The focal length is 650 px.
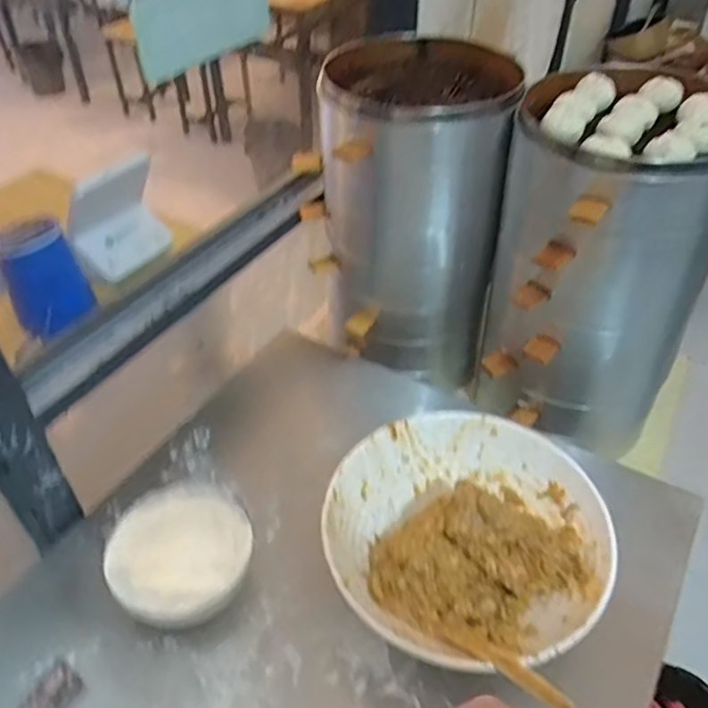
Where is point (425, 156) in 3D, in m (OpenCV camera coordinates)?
(0.087, -0.240, 0.792)

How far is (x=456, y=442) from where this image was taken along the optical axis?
0.714 m

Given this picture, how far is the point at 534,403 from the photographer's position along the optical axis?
0.868 meters

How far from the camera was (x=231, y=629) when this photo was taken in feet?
2.106

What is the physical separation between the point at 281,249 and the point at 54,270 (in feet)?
1.061

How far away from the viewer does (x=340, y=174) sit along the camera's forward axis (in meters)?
0.822

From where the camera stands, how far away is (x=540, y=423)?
880 millimetres

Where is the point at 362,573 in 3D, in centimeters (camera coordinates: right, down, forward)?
(0.8, 21.1, 62.6)

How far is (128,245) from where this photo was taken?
2.714 feet

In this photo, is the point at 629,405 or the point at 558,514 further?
the point at 629,405

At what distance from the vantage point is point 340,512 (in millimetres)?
642

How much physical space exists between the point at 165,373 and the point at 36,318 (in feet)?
0.659

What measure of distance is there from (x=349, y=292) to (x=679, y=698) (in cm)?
96.1

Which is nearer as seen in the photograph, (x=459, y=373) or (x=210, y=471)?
(x=210, y=471)

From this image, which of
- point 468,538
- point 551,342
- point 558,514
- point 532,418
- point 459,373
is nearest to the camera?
point 468,538

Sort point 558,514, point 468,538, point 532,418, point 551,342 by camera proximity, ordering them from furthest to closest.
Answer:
point 532,418, point 551,342, point 558,514, point 468,538

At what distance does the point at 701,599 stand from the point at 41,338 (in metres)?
1.535

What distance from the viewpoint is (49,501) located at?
27.27 inches

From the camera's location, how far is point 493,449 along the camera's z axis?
71.0 cm

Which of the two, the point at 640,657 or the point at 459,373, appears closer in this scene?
the point at 640,657

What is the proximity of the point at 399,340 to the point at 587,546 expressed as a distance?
1.406 ft

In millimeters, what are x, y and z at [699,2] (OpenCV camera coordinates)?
(1231, -1253, 2324)

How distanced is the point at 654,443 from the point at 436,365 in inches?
12.92
